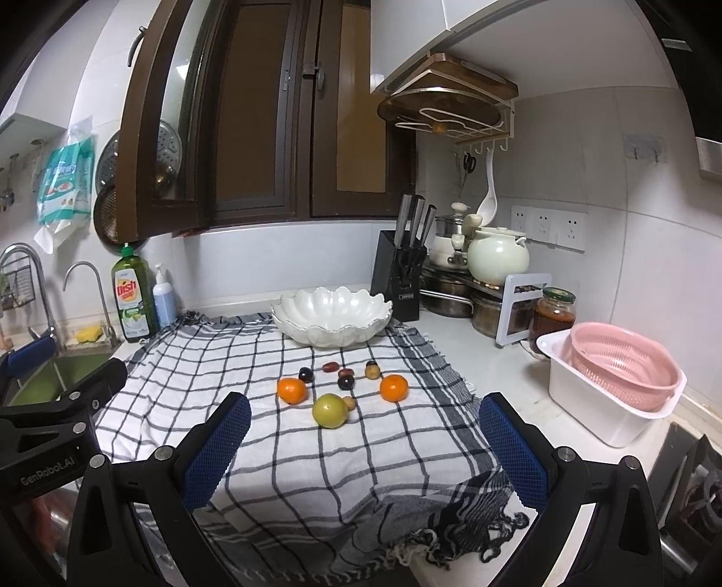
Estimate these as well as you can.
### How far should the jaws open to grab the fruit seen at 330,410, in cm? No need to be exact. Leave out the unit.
5

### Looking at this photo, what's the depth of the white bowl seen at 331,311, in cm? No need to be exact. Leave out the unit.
75

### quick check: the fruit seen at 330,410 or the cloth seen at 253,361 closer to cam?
fruit

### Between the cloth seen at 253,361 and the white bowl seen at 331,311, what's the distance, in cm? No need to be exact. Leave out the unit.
28

